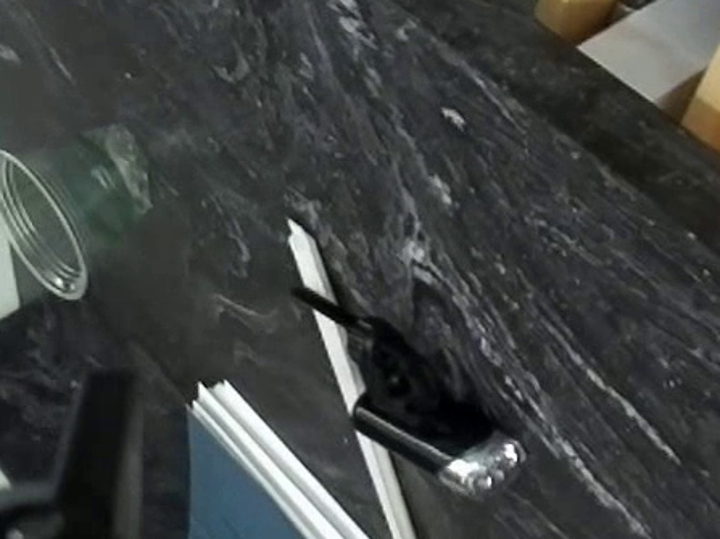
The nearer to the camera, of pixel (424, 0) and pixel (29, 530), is pixel (29, 530).
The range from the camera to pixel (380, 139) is 51cm.
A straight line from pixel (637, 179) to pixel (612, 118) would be 3cm long.
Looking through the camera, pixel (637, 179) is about 41cm away.
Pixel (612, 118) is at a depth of 43cm.
